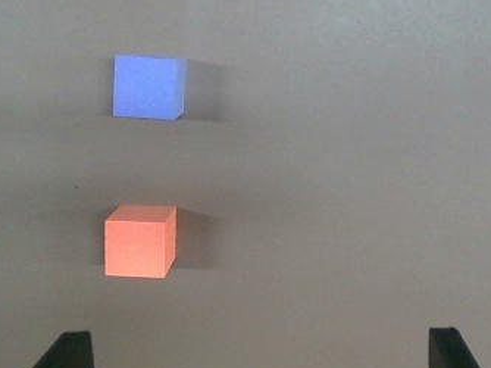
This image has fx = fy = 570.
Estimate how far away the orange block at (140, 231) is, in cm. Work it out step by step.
Actual span ≈ 7.3 cm
Endpoints: (140, 206), (140, 276)
Span in pixels = 276 - 206 = 70 px
Depth = focal length × actual span / span in pixels = 570 × 7.3 / 70 = 59.4 cm
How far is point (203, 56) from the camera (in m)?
0.612
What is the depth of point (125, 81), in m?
0.556
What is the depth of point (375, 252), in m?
0.653
